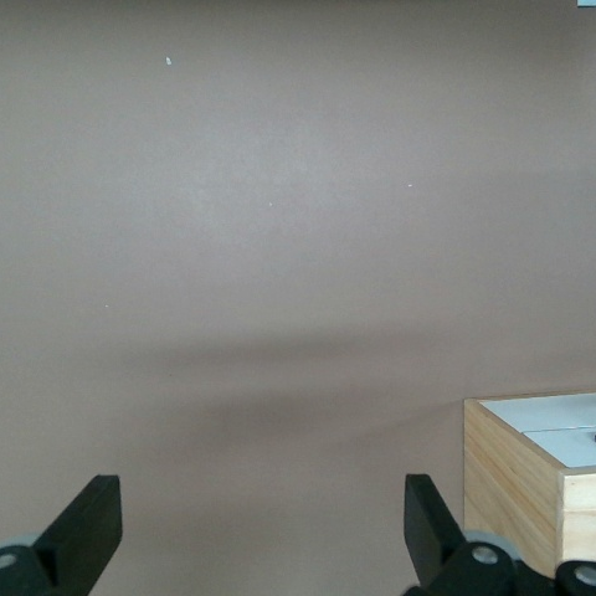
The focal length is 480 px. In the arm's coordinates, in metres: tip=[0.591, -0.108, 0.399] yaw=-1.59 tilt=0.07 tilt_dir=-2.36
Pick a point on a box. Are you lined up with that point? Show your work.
Box: at (565, 496)
Going straight down, the gripper lands at: (268, 309)
Gap right in the picture: about 0.242 m
Gap up in the picture: about -0.129 m
Picture right, in the arm's axes = (cos(yaw), sin(yaw)) = (cos(-1.59), sin(-1.59)) = (-0.019, -1.000)
Picture up, in the arm's axes = (-sin(yaw), cos(yaw)) = (1.000, -0.019)
Move = gap right * picture right + gap up * picture up = 0.242 * (-0.019, -1.000) + (-0.129) * (1.000, -0.019) = (-0.134, -0.240) m
New position = tip + move = (0.591, -0.108) + (-0.134, -0.240) = (0.457, -0.348) m
Distance to move = sqrt((-0.134)^2 + (-0.240)^2) = 0.275 m
Lined up (within 0.02 m)? 0.275 >= 0.02, so no
